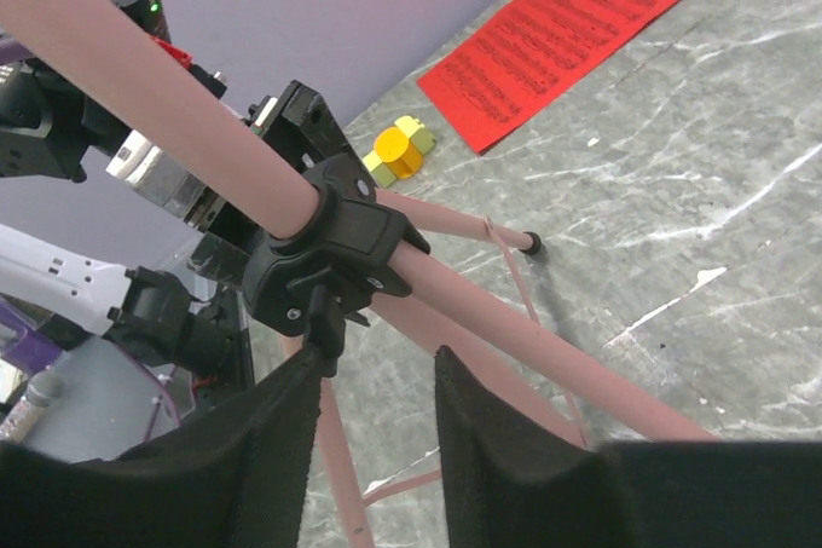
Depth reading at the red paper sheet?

Roughly 0.600 metres from the viewpoint.

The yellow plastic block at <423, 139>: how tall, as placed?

It stands 0.031 metres high.

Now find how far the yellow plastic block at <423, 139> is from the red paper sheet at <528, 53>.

My estimate is 0.155 metres.

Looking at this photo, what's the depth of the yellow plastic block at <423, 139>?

Close to 0.608 metres.

